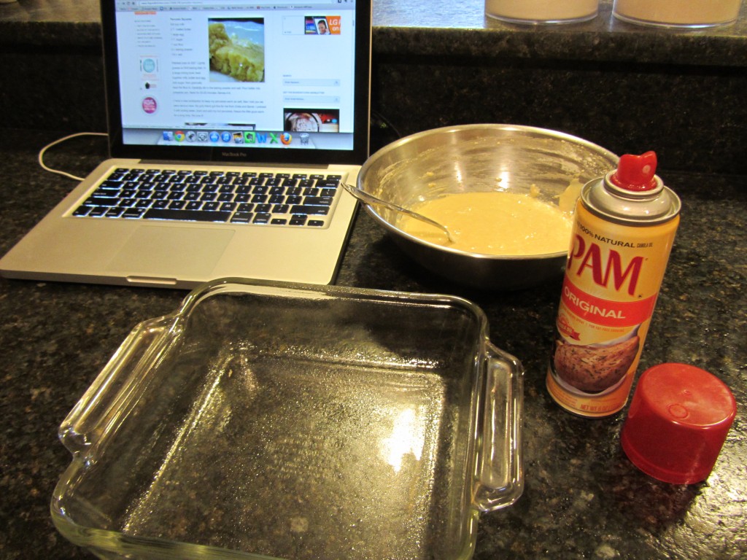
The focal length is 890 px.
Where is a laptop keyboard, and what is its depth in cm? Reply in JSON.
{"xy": [214, 197], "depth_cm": 86.9}
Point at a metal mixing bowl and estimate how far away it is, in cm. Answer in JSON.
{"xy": [478, 173], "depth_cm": 87.5}
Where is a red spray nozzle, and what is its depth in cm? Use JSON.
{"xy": [635, 172], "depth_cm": 55.4}
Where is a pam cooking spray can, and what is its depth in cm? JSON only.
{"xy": [612, 286], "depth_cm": 58.0}
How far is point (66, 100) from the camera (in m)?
1.077
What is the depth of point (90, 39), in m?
0.994
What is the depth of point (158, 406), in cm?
65.7
